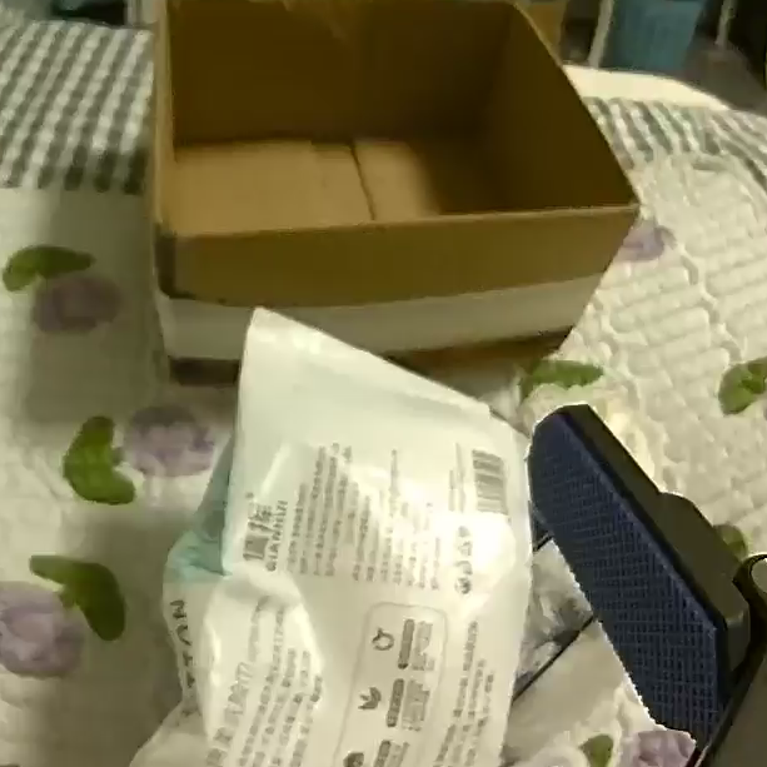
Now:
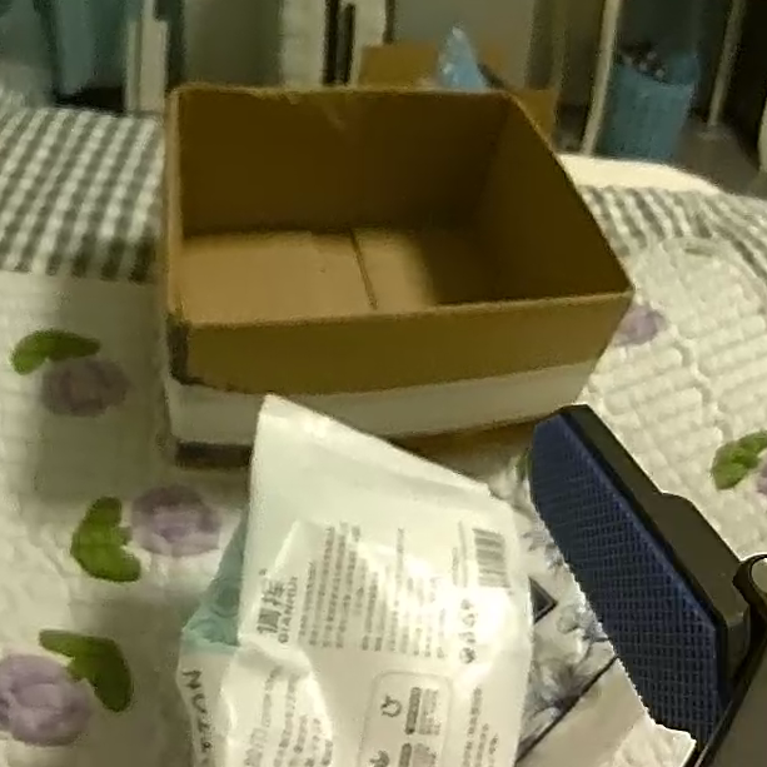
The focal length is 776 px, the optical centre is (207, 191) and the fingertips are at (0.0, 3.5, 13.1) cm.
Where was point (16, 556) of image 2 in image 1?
[9, 481]
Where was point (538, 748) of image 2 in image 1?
[536, 685]
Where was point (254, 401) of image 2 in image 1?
[244, 315]
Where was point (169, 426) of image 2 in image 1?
[162, 341]
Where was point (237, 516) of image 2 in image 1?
[227, 436]
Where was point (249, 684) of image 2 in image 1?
[235, 616]
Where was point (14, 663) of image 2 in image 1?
[4, 591]
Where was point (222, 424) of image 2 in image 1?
[214, 339]
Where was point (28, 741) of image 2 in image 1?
[20, 673]
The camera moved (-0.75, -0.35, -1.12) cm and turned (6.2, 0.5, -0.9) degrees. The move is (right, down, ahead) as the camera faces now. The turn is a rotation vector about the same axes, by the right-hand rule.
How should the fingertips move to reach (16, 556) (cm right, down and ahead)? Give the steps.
In image 1: (9, 481)
Lens distortion: too large to triangulate
Depth: about 30.7 cm
Right of the camera: about -8.4 cm
Down from the camera: about 16.1 cm
From the fingertips = (right, down, depth) - fingertips = (-8.4, 16.1, 30.7) - (0.0, 3.5, 13.1) = (-8.4, 12.6, 17.6) cm
Is that point where the fingertips would close? no
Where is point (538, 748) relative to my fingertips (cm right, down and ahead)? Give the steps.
In image 1: (536, 685)
Lens distortion: too large to triangulate
Depth: about 22.4 cm
Right of the camera: about 13.0 cm
Down from the camera: about 21.8 cm
From the fingertips = (right, down, depth) - fingertips = (13.0, 21.8, 22.4) - (0.0, 3.5, 13.1) = (13.0, 18.3, 9.3) cm
Is that point where the fingertips would close? no
